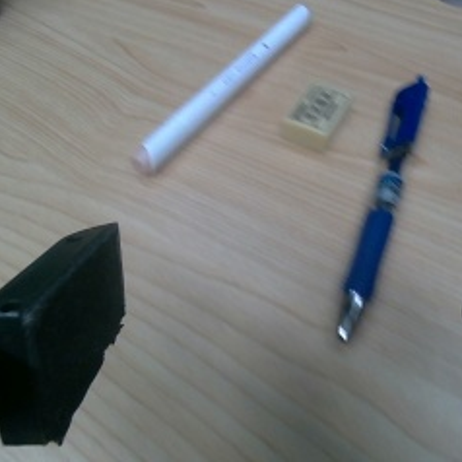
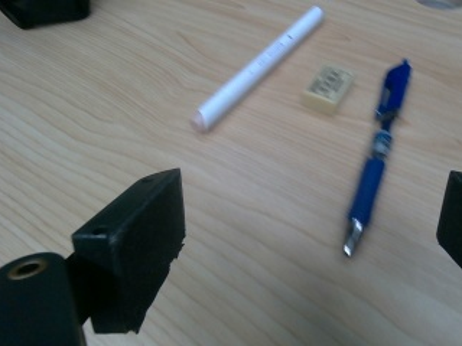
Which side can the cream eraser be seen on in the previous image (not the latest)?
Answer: right
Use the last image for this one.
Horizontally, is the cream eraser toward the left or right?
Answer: right
